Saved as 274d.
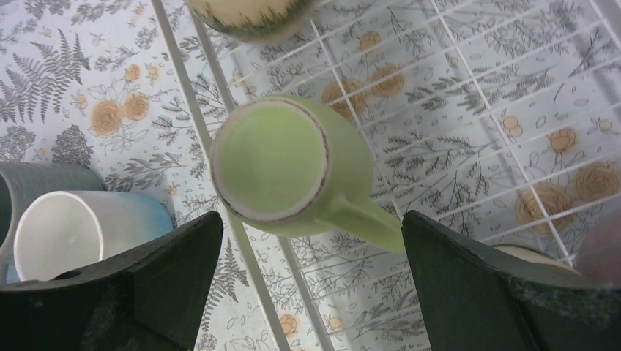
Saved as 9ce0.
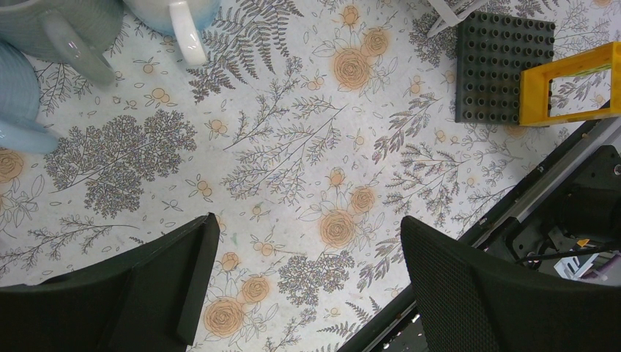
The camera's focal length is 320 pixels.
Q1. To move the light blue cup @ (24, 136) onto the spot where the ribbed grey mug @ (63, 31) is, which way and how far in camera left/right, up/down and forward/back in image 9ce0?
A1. Right: 36 mm; up: 70 mm; back: 10 mm

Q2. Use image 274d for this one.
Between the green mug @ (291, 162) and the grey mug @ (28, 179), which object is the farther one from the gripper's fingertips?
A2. The grey mug

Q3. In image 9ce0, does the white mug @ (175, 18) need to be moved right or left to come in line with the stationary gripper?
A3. Right

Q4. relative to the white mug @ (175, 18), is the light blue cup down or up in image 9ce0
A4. Down

